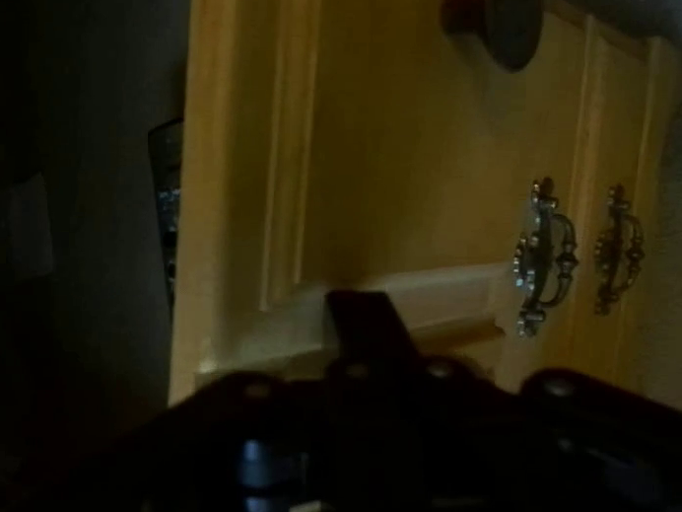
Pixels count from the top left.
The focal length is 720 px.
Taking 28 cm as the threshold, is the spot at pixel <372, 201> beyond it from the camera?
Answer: no
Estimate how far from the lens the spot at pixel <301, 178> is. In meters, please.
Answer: Depth: 0.164 m.
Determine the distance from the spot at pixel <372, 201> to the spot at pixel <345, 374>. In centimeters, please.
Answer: It's about 6.7 cm.
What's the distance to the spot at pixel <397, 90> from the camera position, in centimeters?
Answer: Maybe 19.1 cm.
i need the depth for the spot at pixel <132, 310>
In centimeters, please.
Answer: The camera is 35.8 cm from the spot at pixel <132, 310>.
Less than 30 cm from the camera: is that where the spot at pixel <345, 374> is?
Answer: yes
